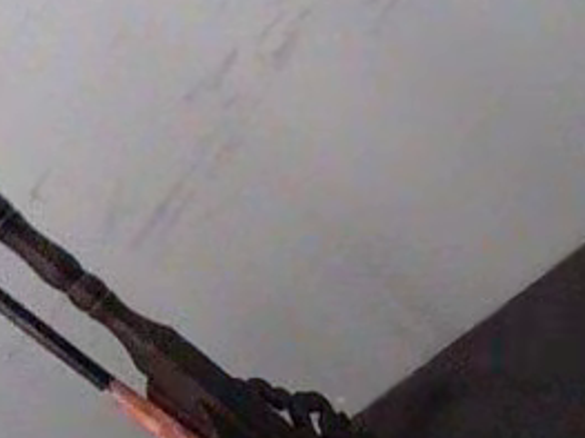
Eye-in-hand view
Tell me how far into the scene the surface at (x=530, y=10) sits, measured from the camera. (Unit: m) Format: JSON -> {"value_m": 0.379}
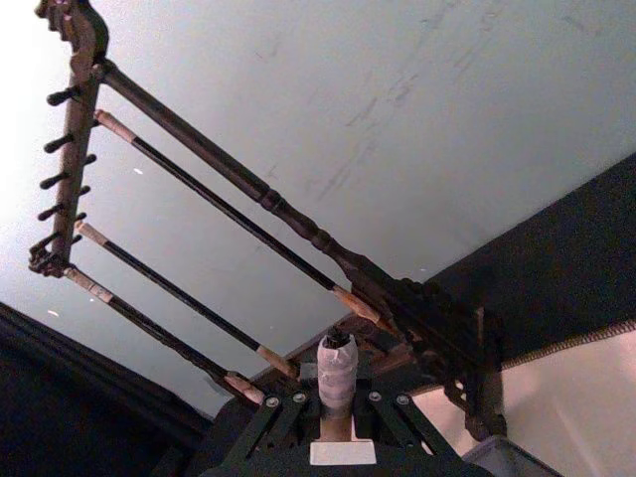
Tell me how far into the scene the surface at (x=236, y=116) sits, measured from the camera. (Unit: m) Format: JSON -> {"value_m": 0.406}
